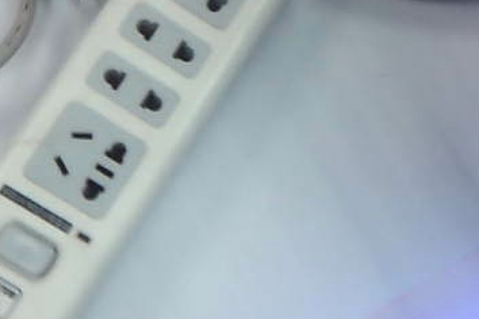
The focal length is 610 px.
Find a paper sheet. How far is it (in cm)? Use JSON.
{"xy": [399, 122], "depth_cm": 28.1}
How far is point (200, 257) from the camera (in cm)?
26.6
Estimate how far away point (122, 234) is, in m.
0.232
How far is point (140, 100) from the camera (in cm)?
23.4
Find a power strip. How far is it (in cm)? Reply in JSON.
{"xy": [15, 271], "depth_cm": 22.4}
